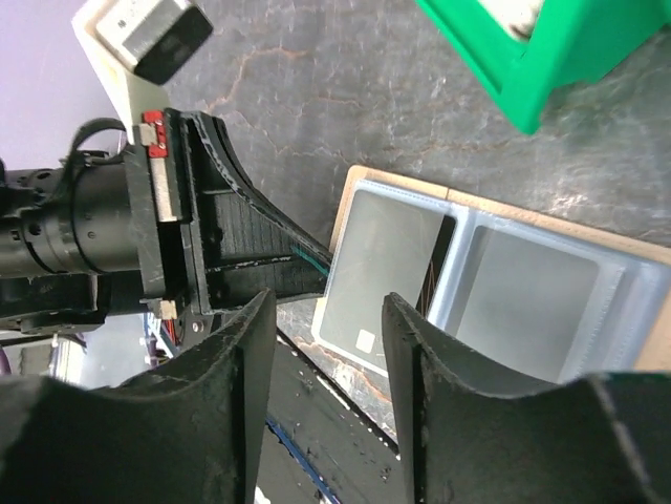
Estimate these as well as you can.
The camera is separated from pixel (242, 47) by 32.7 centimetres.
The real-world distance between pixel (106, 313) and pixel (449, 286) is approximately 29.5 centimetres.
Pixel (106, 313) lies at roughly 34.7 centimetres from the camera.
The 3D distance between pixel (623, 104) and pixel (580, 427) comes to 15.4 centimetres.
